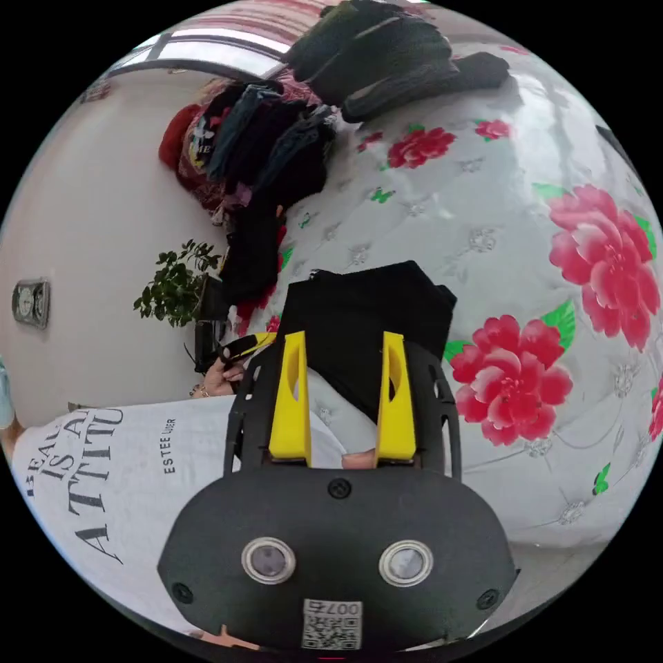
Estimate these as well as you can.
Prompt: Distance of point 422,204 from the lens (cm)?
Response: Close to 26.2 centimeters.

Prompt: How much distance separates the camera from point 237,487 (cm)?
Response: Roughly 4.3 centimeters.

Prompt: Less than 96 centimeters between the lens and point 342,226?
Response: Yes

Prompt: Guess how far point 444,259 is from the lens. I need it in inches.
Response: Point 444,259 sits about 9.1 inches away.

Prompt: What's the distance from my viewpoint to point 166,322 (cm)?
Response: It's 100.0 centimeters away.

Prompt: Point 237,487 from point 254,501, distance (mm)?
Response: About 7 millimeters apart.

